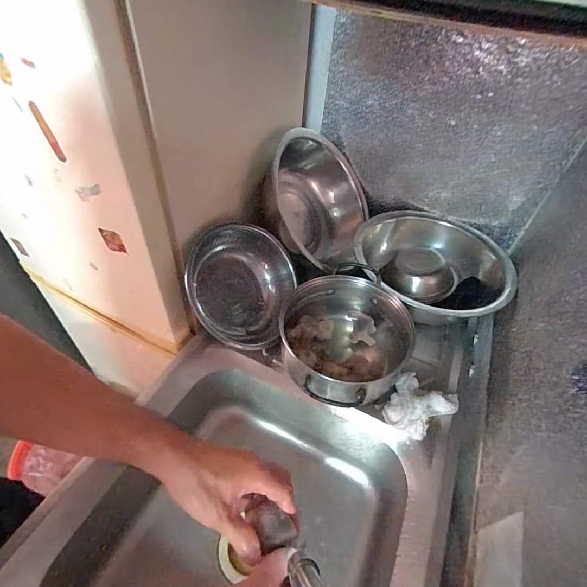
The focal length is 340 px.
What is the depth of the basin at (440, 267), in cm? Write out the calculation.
Opposite edges: (356, 261), (512, 261)
Physical size: about 34.6 cm
Size in the image = 512 - 356 = 156 px
Depth = focal length * physical size / size in the image = 340 * 34.6 / 156 = 75.4 cm
